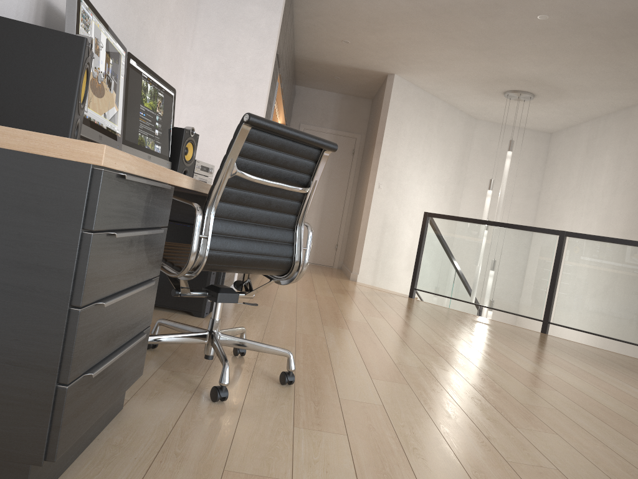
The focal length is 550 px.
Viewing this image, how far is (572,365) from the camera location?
387cm

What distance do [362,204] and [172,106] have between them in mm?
4448

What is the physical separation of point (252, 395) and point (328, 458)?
20.5 inches

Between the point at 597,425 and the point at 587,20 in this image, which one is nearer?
the point at 597,425

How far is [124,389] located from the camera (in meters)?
1.52

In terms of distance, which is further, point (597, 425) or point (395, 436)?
point (597, 425)

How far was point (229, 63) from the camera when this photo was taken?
13.2 ft

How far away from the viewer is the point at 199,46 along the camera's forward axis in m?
4.02

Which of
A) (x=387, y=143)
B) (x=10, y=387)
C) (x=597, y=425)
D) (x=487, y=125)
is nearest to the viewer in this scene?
(x=10, y=387)

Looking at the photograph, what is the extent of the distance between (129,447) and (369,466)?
0.67m

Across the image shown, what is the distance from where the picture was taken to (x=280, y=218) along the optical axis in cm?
218

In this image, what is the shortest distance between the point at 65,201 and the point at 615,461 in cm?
206

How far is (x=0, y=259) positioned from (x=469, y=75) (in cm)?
633

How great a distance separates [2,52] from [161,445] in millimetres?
1164

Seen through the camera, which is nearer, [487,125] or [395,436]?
[395,436]

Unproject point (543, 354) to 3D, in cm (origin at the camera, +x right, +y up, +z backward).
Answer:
(167, -85, -410)

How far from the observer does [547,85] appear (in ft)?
21.1

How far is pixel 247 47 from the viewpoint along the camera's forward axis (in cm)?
403

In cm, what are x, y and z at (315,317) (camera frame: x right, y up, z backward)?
(-2, -56, -396)

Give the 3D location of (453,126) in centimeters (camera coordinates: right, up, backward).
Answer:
(200, 169, -824)

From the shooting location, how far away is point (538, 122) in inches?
323

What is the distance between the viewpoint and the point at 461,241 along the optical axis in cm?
601

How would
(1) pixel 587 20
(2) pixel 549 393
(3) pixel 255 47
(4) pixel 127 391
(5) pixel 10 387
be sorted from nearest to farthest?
(5) pixel 10 387
(4) pixel 127 391
(2) pixel 549 393
(3) pixel 255 47
(1) pixel 587 20
